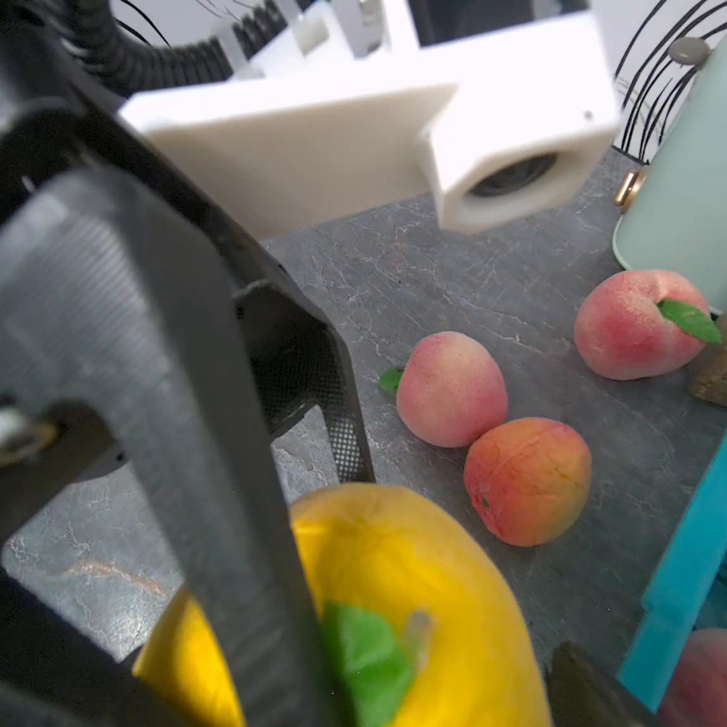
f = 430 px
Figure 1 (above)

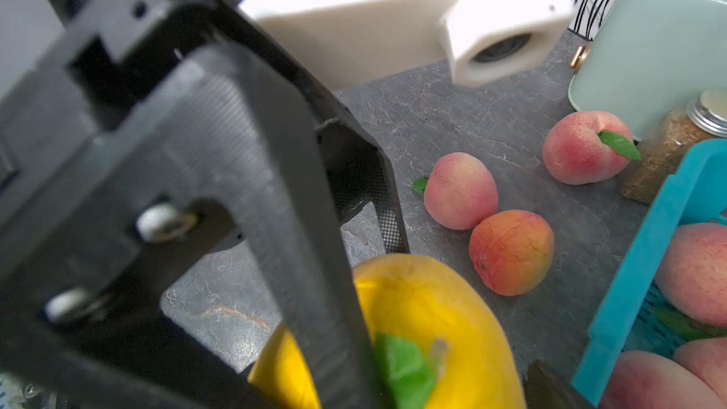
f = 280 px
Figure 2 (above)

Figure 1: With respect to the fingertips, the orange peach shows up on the right side of the frame.
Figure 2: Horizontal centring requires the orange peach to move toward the left.
